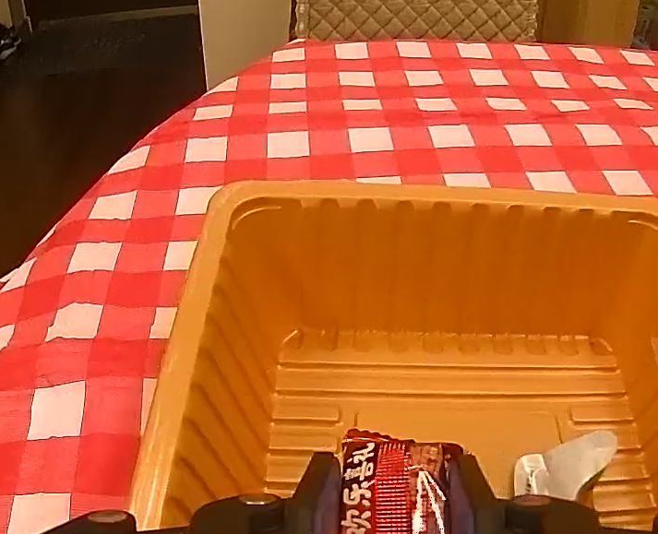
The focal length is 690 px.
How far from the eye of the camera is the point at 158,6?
9.408 feet

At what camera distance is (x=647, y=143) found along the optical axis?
458 millimetres

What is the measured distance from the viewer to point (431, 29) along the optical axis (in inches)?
45.07

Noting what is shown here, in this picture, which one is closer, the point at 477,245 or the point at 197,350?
the point at 197,350

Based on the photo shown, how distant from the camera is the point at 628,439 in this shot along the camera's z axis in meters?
0.27

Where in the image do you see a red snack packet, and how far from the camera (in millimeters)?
(392, 516), 131 millimeters

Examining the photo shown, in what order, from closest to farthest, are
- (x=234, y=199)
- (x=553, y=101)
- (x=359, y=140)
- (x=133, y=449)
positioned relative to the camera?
1. (x=133, y=449)
2. (x=234, y=199)
3. (x=359, y=140)
4. (x=553, y=101)

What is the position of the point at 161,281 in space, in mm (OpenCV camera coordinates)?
(-87, 7, 350)

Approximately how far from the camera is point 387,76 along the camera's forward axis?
1.790 ft

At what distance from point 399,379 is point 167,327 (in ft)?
0.37

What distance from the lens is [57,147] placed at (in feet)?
6.60

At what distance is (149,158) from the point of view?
44.9 cm

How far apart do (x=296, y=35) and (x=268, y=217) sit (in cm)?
92.8

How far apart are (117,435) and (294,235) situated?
115 mm

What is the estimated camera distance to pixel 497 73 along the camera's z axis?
1.819ft

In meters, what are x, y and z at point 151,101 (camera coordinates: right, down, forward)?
(-0.600, -0.554, 2.215)

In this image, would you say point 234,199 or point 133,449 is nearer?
point 133,449

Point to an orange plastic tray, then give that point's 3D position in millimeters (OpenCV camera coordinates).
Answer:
[442,264], at (50, -1, 301)

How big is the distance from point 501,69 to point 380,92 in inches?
4.63
